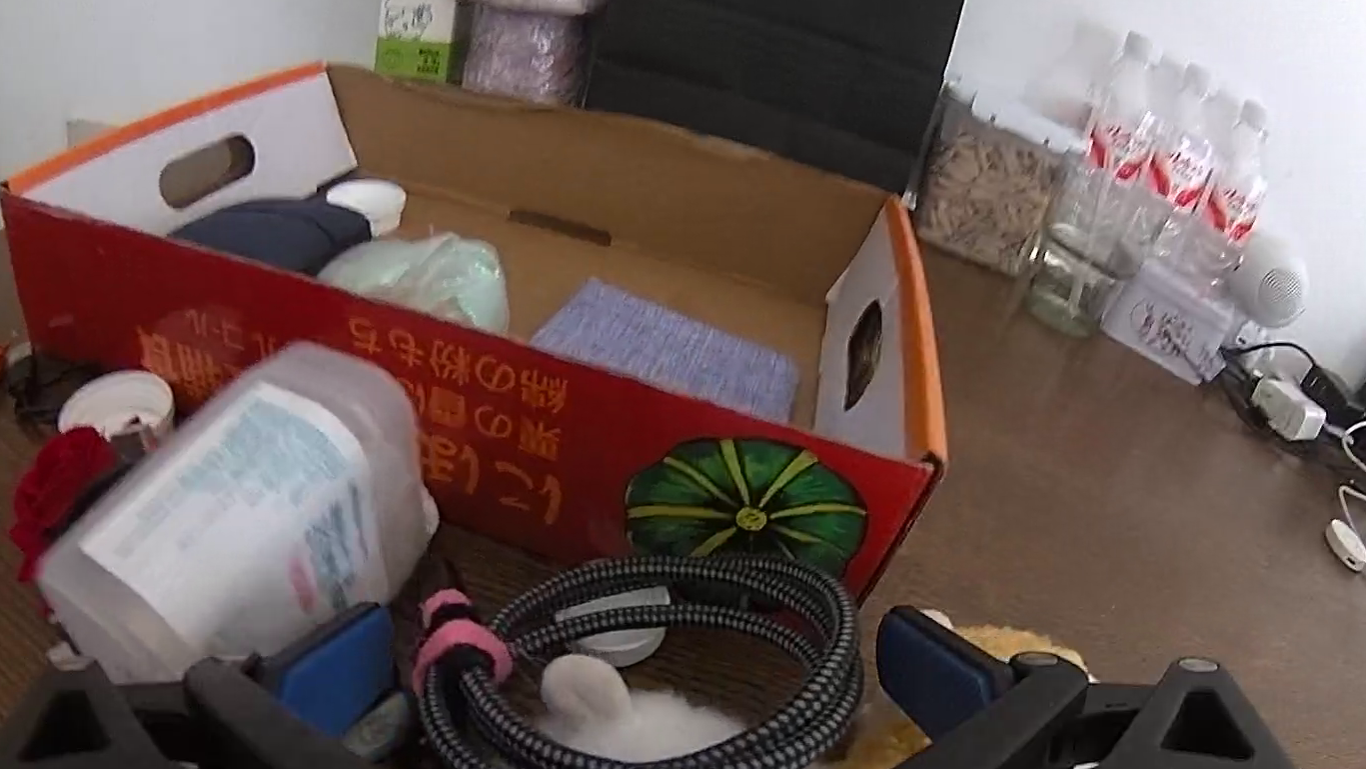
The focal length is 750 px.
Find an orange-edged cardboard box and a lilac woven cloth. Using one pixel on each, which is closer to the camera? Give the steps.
Orange-edged cardboard box: at (562, 459), depth ≈ 18.5 cm
Lilac woven cloth: at (606, 328), depth ≈ 29.2 cm
Depths: 18.5 < 29.2
Answer: orange-edged cardboard box
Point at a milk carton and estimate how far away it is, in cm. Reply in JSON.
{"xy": [417, 39], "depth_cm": 57.8}
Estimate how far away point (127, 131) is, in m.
0.25
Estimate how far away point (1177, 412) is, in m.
0.41
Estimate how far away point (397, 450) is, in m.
0.15
